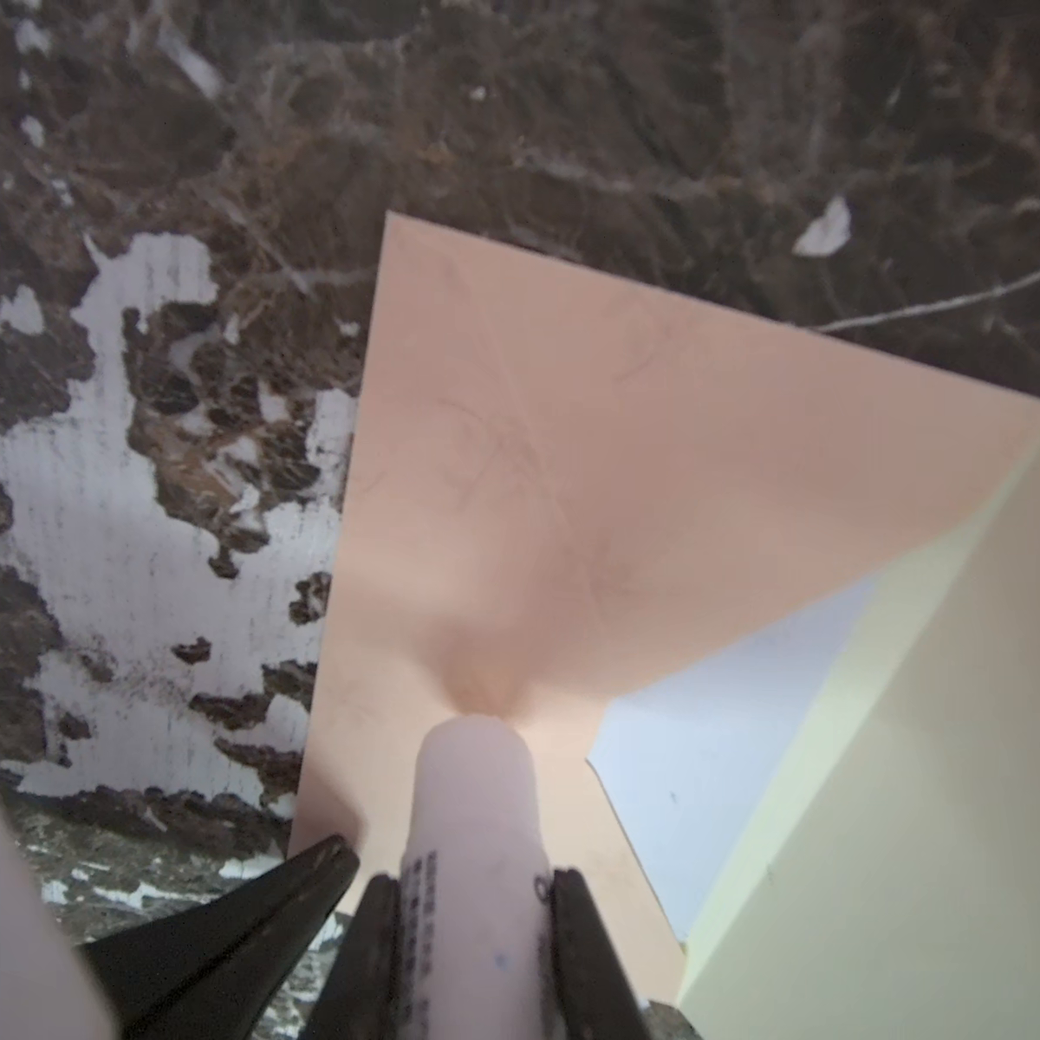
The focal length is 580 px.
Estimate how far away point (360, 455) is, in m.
0.111
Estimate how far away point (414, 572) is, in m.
0.119
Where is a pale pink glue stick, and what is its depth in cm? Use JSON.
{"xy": [475, 977], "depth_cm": 7.4}
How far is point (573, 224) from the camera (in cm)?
9.4
